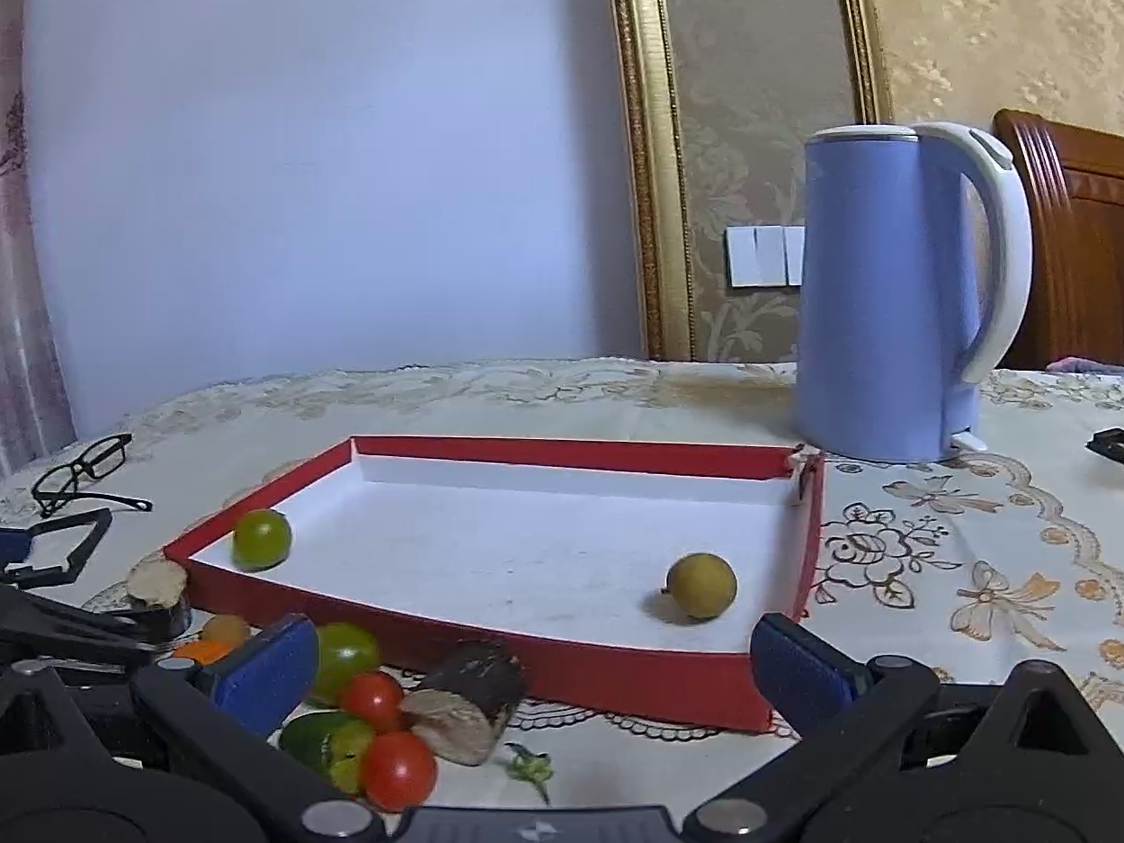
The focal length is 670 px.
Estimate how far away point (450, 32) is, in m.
0.93
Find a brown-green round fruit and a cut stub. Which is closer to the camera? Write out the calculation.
Brown-green round fruit: pixel (701, 587), depth ≈ 27.7 cm
Cut stub: pixel (468, 711), depth ≈ 21.1 cm
Compare the depths: 21.1 < 27.7
Answer: cut stub
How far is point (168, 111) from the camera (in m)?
1.00
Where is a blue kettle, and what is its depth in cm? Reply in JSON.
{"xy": [890, 292], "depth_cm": 38.9}
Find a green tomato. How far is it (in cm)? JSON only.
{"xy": [263, 540], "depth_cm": 35.8}
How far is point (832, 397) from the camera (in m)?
0.44
